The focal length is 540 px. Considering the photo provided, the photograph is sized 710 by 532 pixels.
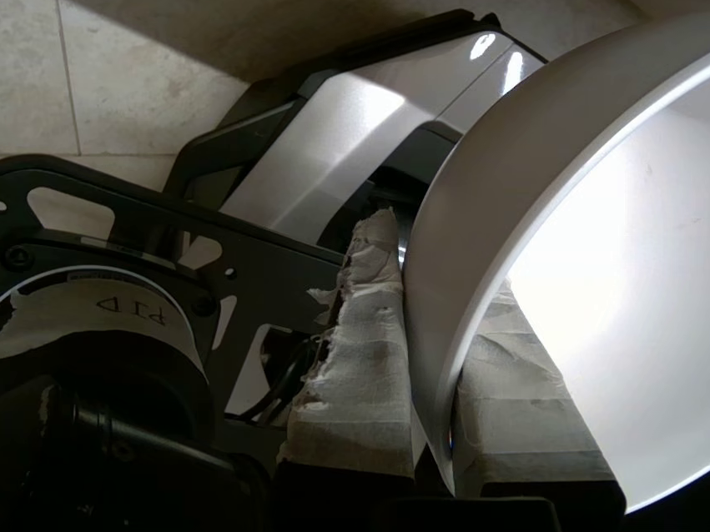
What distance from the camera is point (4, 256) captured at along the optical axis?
9.51 inches

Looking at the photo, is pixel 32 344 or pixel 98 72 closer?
pixel 32 344

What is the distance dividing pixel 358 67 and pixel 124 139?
0.335m

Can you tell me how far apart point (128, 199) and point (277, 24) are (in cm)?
45.0

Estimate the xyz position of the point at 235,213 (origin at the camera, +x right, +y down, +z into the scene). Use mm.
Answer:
(-106, -47, 484)

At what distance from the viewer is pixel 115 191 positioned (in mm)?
254

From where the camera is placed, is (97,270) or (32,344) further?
(97,270)

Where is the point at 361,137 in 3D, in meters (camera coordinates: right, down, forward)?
(0.006, -0.110, 0.466)

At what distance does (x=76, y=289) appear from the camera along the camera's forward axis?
0.767 ft

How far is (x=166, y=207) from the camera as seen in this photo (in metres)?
0.265

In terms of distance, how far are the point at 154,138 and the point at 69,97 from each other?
0.097 meters

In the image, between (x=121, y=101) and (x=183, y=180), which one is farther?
(x=121, y=101)

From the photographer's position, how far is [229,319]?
29.9 cm

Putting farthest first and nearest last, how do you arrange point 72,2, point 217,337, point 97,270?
point 72,2
point 217,337
point 97,270

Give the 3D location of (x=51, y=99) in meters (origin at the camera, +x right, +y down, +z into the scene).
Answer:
(-0.335, -0.184, 0.605)

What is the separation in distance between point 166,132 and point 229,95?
0.086 metres

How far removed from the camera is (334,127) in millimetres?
463

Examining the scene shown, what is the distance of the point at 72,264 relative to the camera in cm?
24.6

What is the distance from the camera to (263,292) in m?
0.299

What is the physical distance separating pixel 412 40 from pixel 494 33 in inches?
2.73

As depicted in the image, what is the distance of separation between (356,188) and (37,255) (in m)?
0.291

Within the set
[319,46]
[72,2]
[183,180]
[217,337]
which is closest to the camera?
[217,337]

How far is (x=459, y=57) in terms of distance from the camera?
457 millimetres
